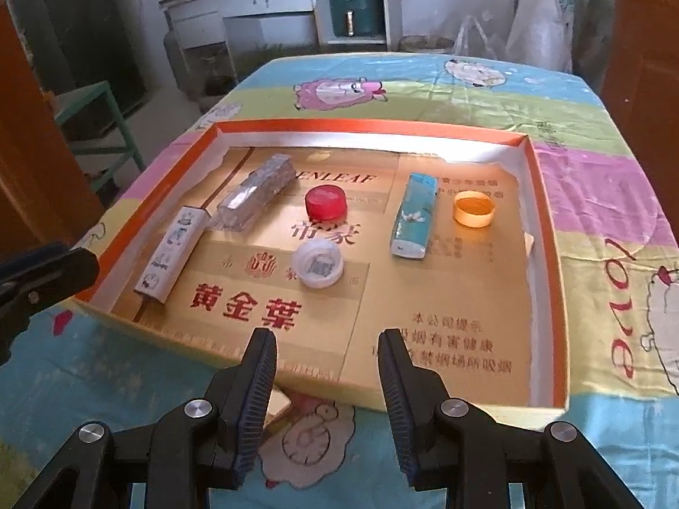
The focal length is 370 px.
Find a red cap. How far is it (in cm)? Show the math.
Location: (325, 200)
Edge pixels: (305, 205), (346, 200)
Apparent size = √((346 − 305)² + (205 − 200)²) = 41 px
Physical size ≈ 2.9 cm
Depth = focal length × physical size / apparent size = 370 × 2.9 / 41 = 26.2 cm
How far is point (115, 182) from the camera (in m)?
1.544
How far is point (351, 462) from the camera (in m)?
0.153
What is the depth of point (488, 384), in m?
0.168
